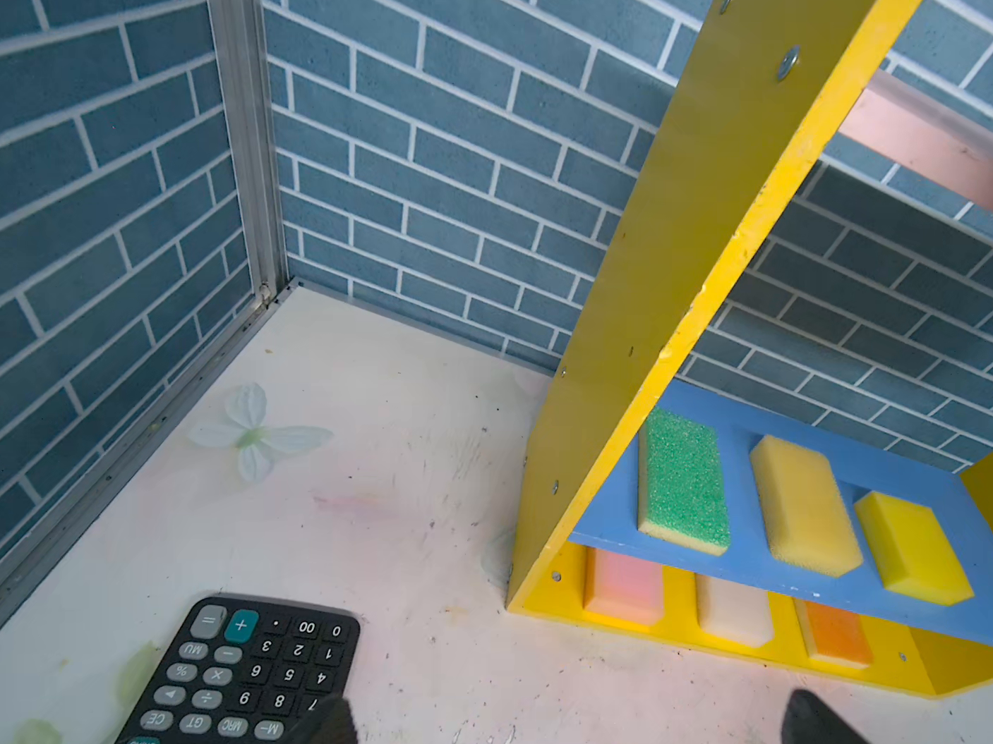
1. Two claims: the pink sponge near (621, 595) is to the left of the calculator, or the pink sponge near (621, 595) is to the right of the calculator, from the camera's view. Which direction appears in the true claim: left or right?
right
2. If the pink sponge near (621, 595) and the calculator are sorted by x with reverse=True, which ends up last, the pink sponge near (621, 595) or the calculator?
the calculator
